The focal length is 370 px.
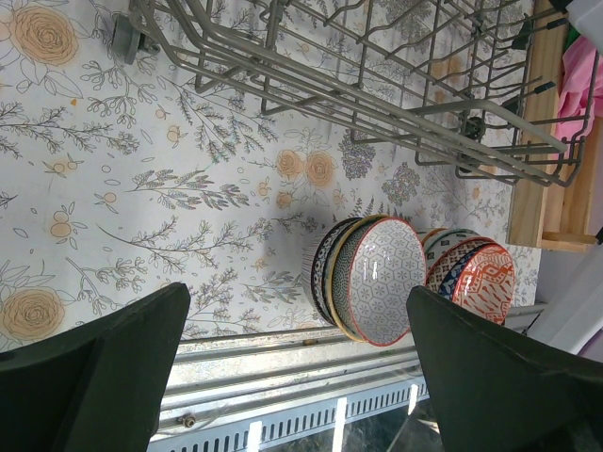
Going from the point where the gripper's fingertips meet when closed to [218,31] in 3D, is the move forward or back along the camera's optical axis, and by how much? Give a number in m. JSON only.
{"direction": "forward", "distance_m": 0.025}

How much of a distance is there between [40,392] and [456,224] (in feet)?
1.933

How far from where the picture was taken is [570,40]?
0.616 m

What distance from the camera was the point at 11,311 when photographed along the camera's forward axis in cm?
26.3

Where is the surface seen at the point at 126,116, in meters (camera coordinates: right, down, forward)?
(-0.144, -0.094, 0.294)

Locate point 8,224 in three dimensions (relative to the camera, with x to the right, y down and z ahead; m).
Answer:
(-0.211, -0.006, 0.257)

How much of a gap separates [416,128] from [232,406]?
31.9 cm

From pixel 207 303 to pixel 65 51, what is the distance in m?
0.234

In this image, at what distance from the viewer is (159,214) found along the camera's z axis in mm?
316

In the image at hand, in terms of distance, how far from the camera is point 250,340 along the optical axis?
37.9cm

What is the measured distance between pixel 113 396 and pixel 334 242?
10.44 inches

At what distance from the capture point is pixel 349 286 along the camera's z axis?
0.299m

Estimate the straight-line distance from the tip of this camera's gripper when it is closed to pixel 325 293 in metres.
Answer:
0.183

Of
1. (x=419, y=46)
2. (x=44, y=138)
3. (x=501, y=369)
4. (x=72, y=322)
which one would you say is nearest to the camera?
(x=501, y=369)

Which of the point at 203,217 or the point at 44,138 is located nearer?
the point at 44,138

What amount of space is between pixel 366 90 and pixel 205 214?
0.815ft

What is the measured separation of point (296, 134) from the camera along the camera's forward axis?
38.8 cm

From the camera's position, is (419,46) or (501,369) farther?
(419,46)

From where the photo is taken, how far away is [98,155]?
285mm

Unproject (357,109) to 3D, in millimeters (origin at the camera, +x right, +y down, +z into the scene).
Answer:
(37, -86, 255)

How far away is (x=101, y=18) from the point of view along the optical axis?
277 millimetres

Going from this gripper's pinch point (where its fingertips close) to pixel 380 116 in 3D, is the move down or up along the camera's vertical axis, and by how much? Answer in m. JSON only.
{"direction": "up", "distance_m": 0.103}

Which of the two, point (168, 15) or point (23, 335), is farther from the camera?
point (168, 15)

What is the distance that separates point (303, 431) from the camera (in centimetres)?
43.1

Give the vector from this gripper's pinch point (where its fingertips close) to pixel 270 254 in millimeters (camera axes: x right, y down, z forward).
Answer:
(-31, 5, 235)

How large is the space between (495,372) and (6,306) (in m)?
0.318

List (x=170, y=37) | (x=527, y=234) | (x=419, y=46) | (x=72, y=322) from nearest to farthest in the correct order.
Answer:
1. (x=72, y=322)
2. (x=170, y=37)
3. (x=419, y=46)
4. (x=527, y=234)
